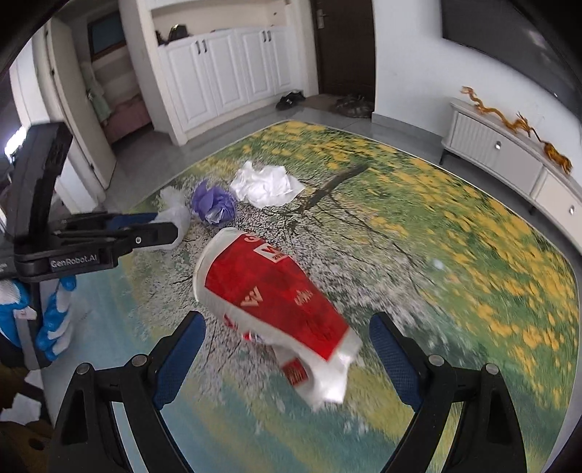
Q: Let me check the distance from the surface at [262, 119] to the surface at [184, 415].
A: 203.7 cm
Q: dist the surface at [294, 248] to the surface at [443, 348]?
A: 13.2 cm
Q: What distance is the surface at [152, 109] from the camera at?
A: 154.8 cm
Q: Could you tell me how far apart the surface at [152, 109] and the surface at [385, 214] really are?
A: 236.6 cm
